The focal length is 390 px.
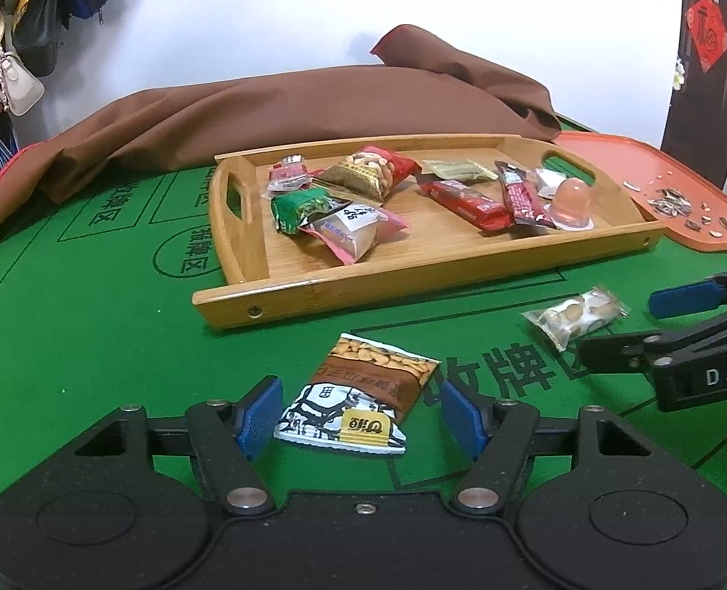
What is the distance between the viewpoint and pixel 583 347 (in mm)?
171

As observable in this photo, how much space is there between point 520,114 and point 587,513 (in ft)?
2.118

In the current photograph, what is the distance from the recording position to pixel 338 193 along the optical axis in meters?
0.298

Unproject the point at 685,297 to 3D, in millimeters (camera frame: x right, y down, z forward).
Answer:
(205, 2, 189)

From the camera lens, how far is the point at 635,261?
0.275m

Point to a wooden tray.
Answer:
(420, 278)

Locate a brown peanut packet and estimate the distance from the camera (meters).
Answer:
(362,394), 0.164 meters

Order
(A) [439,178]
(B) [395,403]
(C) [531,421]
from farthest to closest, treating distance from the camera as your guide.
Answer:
(A) [439,178], (B) [395,403], (C) [531,421]

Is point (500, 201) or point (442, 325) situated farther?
point (500, 201)

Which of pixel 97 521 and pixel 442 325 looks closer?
pixel 97 521

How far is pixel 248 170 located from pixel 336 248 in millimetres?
185

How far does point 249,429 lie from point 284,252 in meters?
0.171

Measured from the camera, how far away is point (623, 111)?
3.391ft

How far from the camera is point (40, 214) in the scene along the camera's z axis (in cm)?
35.8

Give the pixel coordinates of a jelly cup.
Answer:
(571, 204)

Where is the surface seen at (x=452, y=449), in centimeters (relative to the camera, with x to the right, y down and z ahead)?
(3.8, 6.6, 15.7)

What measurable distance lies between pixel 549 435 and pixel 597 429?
0.048 feet

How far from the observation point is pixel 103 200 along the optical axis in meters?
0.374

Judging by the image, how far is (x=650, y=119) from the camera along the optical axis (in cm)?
105.8

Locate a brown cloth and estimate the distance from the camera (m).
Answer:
(288,109), 0.426 m

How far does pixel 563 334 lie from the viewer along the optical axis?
0.193 m
